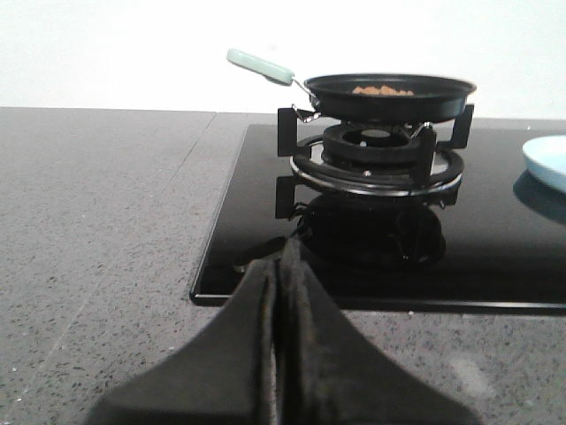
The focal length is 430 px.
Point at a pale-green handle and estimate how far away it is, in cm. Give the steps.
Location: (278, 74)
Edges: (227, 54), (292, 80)
Size in the image = √((292 − 227)² + (80 − 54)²) = 70 px
Real size ≈ 6.2 cm
Distance = focal length × real size ÷ size in the image = 430 × 6.2 ÷ 70 = 38.1 cm
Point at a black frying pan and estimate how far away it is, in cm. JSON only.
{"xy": [437, 101], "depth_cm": 35.9}
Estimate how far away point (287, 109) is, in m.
0.424
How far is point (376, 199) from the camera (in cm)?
38.2
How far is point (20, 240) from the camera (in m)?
0.315
